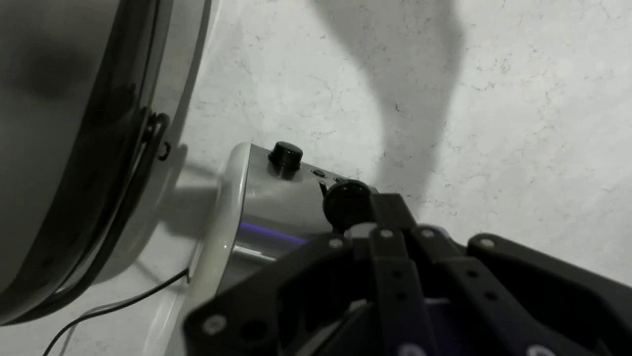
Give me the width of the round black knob @ (286,155), please. (Unit: millimeters) -> 25
